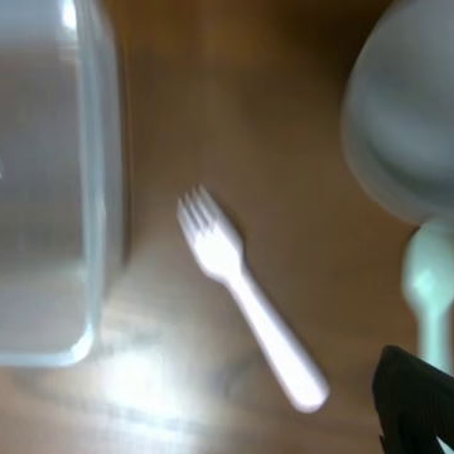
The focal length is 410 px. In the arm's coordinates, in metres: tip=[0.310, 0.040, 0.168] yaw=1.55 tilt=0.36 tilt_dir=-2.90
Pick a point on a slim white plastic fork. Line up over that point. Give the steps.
Slim white plastic fork: at (211, 235)
Going straight down, the gripper lands at: (199, 257)
Gap right in the picture ≈ 0.008 m
Gap up in the picture ≈ 0.015 m
Picture right, in the arm's axes = (cos(yaw), sin(yaw)) = (cos(1.55), sin(1.55)) = (0.021, 1.000)
Picture up, in the arm's axes = (-sin(yaw), cos(yaw)) = (-1.000, 0.021)
Move = gap right × picture right + gap up × picture up = 0.008 × (0.021, 1.000) + 0.015 × (-1.000, 0.021) = (-0.015, 0.008) m
New position = tip + move = (0.310, 0.040) + (-0.015, 0.008) = (0.295, 0.048) m
Distance to move = √((-0.015)² + 0.008²) = 0.017 m
Already lined up (within 0.02 m)? 0.017 < 0.02, so yes
